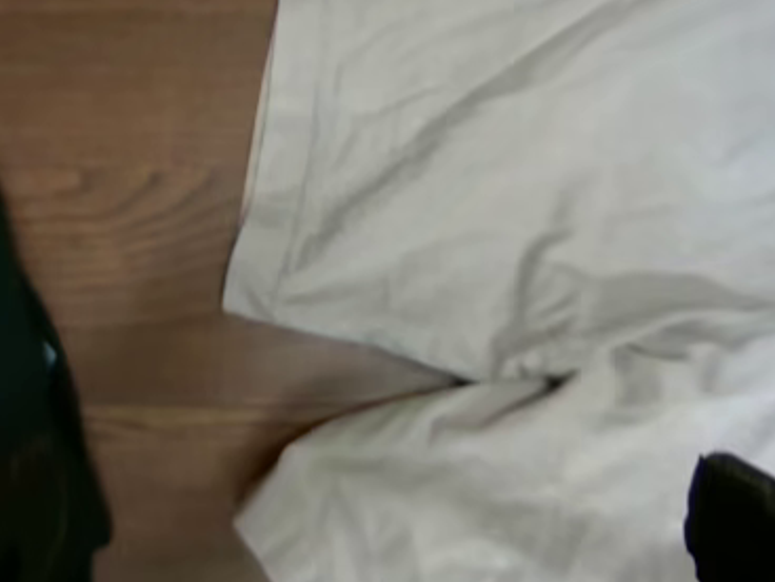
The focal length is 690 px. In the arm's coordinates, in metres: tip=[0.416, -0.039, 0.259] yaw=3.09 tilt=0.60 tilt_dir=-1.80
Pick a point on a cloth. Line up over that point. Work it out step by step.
Cloth: at (647, 186)
Going straight down, the gripper lands at: (317, 364)
Offset right in the image ~ 0.187 m
Offset up in the image ~ 0.100 m
Image right, in the arm's axes = (cos(yaw), sin(yaw)) = (cos(3.09), sin(3.09)) = (-0.999, 0.052)
Image up, in the arm's axes = (-sin(yaw), cos(yaw)) = (-0.052, -0.999)
Move = offset right * image right + offset up * image up = 0.187 * (-0.999, 0.052) + 0.100 * (-0.052, -0.999) = (-0.192, -0.090) m
Goal = tip + move = (0.416, -0.039) + (-0.192, -0.090) = (0.224, -0.129) m
Distance to move = sqrt((-0.192)**2 + (-0.090)**2) = 0.212 m
Lined up before the move (within 0.02 m)? 0.212 >= 0.02, so no
